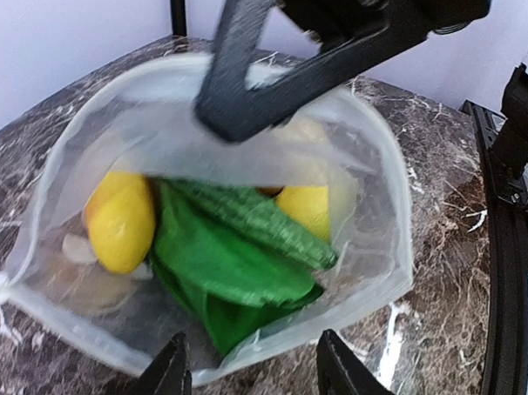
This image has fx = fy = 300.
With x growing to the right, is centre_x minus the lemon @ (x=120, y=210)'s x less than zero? no
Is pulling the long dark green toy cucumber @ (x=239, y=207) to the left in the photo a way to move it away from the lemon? no
